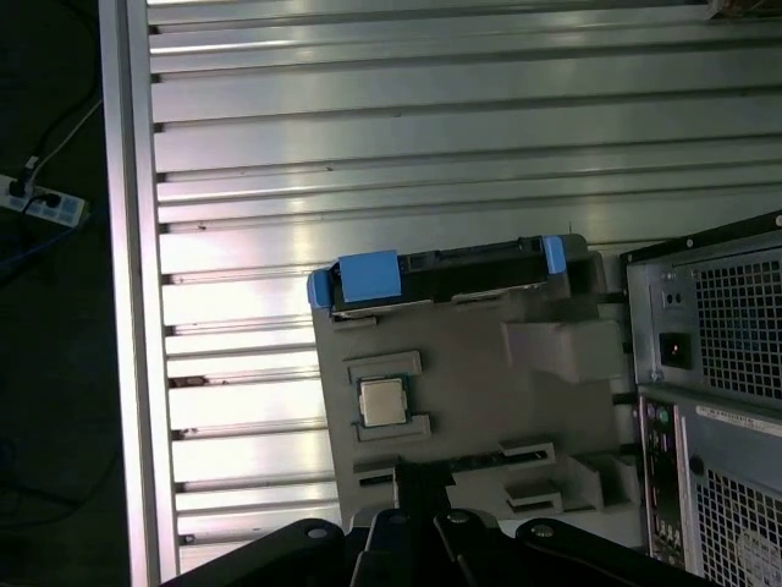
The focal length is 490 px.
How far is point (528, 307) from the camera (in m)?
0.370
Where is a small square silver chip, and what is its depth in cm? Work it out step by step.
Location: (381, 396)
Edge pixels: (380, 379), (385, 425)
Size in the image = sqrt((385 - 380)^2 + (425 - 379)^2) = 46 px
Physical size: about 3.4 cm
Distance = focal length * physical size / size in the image = 490 * 3.4 / 46 = 36.2 cm
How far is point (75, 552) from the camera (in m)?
1.166
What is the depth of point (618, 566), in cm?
9.5
